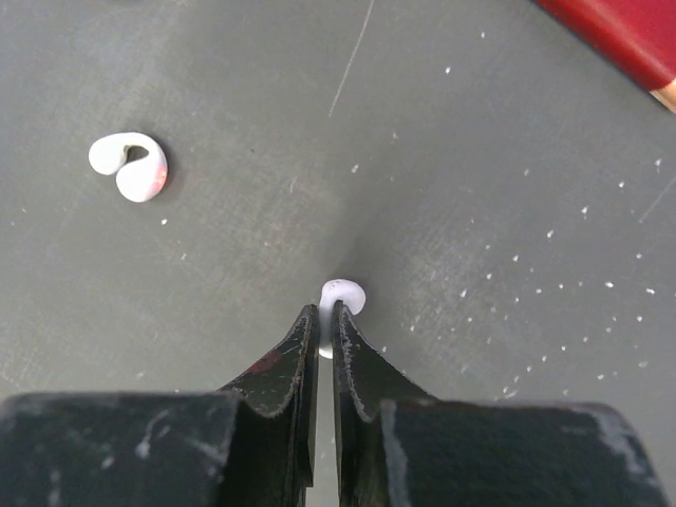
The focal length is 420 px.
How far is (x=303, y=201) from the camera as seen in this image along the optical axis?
0.159m

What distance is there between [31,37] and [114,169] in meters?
0.059

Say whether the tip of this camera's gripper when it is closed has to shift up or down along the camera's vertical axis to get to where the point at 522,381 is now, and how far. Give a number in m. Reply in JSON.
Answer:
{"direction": "down", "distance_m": 0.031}

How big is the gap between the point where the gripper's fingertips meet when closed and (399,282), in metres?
0.033

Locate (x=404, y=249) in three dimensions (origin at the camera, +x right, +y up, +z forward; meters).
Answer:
(0.026, 0.003, 0.161)

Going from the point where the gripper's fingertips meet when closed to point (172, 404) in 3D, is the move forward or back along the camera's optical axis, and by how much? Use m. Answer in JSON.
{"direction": "back", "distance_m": 0.115}

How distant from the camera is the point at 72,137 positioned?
0.525 feet

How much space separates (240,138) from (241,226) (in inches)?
1.31

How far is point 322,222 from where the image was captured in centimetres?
16.0

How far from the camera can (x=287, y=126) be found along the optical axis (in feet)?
0.508

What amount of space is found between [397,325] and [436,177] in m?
0.060

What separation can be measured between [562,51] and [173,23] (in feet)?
0.460

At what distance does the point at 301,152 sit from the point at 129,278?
8.8 centimetres

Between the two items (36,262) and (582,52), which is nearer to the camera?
(582,52)

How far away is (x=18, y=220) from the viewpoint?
0.168 m

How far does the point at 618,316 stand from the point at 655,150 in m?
0.063

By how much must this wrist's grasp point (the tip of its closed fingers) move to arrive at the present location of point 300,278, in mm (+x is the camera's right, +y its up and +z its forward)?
(-11, 12, 16)

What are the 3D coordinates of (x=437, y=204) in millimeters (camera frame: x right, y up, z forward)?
(38, 20, 157)

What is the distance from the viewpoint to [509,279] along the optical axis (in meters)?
0.160

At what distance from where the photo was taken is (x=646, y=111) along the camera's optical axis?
5.77 inches

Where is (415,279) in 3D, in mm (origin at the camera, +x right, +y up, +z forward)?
(30, -9, 162)

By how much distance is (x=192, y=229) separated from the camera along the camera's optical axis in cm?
16.4

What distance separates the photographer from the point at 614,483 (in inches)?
1.19
